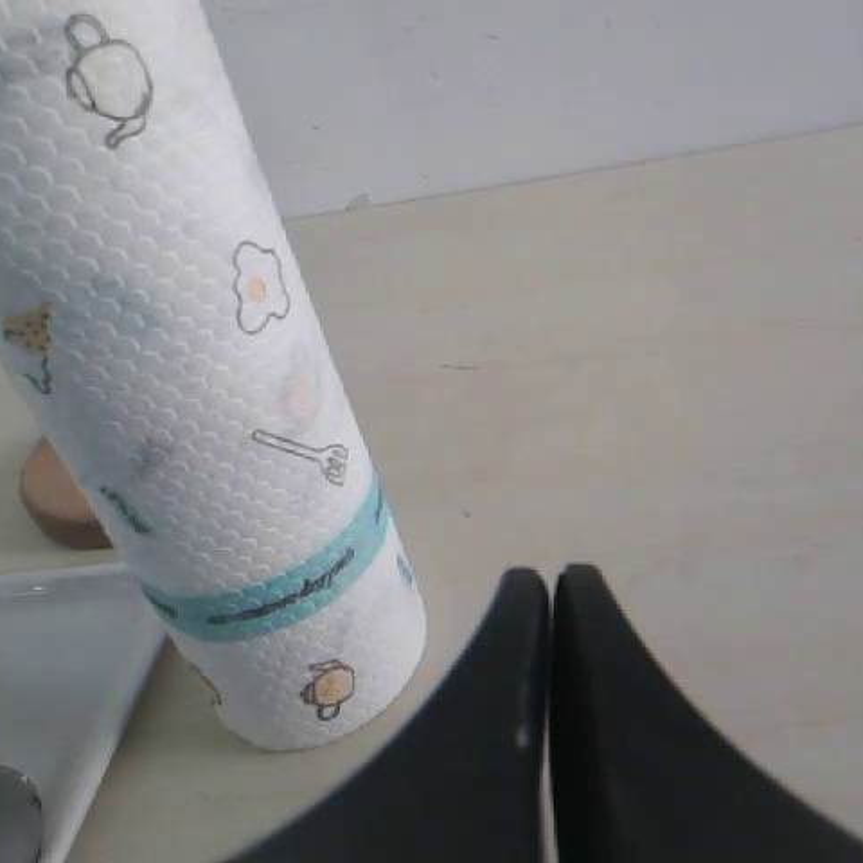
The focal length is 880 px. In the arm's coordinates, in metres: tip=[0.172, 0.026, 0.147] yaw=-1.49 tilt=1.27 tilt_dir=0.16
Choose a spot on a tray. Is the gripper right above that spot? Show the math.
Tray: at (56, 667)
Spot straight below the gripper: below the picture
Offset right in the picture: about -0.240 m
Offset up in the picture: about 0.142 m
Picture right, in the arm's axes = (cos(yaw), sin(yaw)) = (cos(-1.49), sin(-1.49)) = (0.081, -0.997)
Picture up, in the arm's axes = (-sin(yaw), cos(yaw)) = (0.997, 0.081)
Move = offset right * picture right + offset up * picture up = -0.240 * (0.081, -0.997) + 0.142 * (0.997, 0.081) = (0.122, 0.251) m
Goal = tip + move = (0.172, 0.026) + (0.122, 0.251) = (0.294, 0.277) m
Length of the move = sqrt(0.122^2 + 0.251^2) = 0.279 m
Lined up (within 0.02 m)? 0.279 >= 0.02, so no
